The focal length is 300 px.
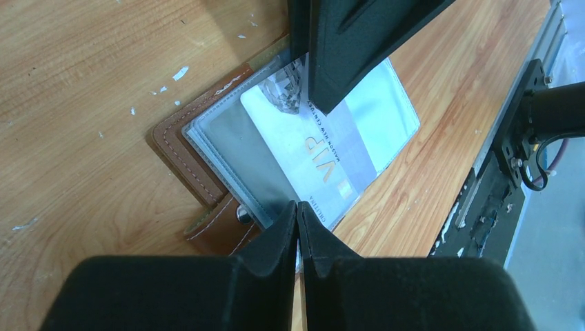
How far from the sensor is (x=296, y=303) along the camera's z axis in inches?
6.38

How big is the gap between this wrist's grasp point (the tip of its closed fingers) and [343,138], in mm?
49

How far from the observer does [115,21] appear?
0.381 feet

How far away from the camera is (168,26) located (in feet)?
0.42

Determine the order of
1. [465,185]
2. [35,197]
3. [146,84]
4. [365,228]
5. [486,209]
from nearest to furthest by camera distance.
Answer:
[35,197] → [146,84] → [365,228] → [465,185] → [486,209]

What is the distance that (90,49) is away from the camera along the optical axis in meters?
0.11

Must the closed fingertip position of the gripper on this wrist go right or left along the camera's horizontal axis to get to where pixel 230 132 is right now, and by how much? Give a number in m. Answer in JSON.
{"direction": "left", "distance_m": 0.029}

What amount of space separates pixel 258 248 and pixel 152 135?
7.1cm

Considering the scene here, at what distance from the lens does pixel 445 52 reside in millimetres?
271

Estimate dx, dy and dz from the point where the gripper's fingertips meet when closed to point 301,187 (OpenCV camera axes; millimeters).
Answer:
(2, -9, 2)

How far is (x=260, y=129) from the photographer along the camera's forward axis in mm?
139

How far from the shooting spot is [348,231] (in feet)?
0.62

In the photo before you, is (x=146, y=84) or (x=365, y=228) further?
(x=365, y=228)

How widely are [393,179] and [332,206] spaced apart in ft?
0.24

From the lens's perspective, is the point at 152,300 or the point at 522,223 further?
the point at 522,223

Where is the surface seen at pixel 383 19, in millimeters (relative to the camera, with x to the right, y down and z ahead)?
(37, -64, 127)

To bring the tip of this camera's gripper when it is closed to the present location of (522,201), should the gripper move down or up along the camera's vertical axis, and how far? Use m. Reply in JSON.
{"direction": "down", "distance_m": 0.022}

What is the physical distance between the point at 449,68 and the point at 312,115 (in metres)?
0.19

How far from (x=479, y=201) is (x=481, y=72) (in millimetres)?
139

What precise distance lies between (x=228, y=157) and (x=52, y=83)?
6.7 cm

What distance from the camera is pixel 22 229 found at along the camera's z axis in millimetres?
98

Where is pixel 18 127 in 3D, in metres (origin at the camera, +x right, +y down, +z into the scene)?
(-0.093, -0.014, 0.098)

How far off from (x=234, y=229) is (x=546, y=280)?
48.2 cm

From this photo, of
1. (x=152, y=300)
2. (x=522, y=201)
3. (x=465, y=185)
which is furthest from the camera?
(x=522, y=201)

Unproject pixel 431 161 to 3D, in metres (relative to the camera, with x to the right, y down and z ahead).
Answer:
(0.112, -0.006, 0.249)

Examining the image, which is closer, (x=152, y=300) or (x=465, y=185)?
(x=152, y=300)

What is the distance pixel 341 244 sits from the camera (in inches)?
3.59
